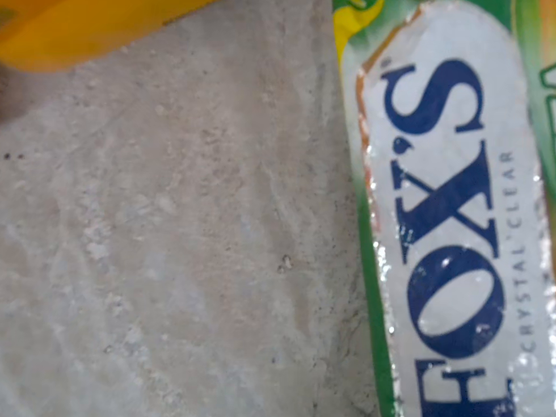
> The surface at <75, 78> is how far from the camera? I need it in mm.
124 millimetres
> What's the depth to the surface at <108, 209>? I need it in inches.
4.7 inches
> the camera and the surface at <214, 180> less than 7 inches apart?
Yes
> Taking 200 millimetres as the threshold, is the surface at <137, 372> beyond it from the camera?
No
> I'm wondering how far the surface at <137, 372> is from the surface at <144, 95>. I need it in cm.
7.4 centimetres
